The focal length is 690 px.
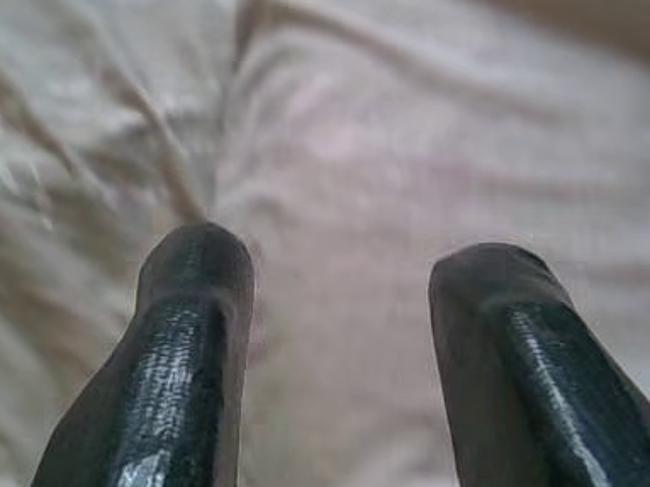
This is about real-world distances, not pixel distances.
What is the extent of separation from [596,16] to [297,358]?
25.1cm

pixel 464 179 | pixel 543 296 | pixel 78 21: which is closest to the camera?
pixel 543 296

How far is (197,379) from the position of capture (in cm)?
6.4

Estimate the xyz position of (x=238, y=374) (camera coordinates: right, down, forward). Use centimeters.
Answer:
(-1.0, 1.5, 7.7)

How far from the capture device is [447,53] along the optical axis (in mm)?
352

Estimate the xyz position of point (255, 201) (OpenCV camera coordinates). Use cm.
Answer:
(-3.4, -2.1, 33.1)

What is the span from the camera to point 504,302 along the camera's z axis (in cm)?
7.7

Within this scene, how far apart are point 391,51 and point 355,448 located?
209 millimetres

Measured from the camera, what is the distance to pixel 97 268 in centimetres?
36.7

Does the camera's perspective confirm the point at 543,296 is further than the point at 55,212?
No

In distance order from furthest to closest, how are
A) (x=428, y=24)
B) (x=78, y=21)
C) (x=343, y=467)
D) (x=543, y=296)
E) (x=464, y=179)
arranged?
1. (x=78, y=21)
2. (x=428, y=24)
3. (x=464, y=179)
4. (x=343, y=467)
5. (x=543, y=296)

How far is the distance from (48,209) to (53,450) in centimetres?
33.8

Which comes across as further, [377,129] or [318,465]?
[377,129]

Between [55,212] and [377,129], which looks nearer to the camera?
[377,129]

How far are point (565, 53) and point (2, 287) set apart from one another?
0.319m

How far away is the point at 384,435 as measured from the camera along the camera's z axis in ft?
0.775

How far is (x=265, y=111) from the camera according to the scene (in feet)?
1.183

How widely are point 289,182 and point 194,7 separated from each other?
22.9cm

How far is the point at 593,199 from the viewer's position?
301mm

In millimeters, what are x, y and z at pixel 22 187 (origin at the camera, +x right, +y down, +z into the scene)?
(-170, -31, 373)

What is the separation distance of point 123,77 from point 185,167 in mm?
82

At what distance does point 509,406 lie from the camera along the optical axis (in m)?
0.069

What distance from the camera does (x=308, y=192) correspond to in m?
0.308
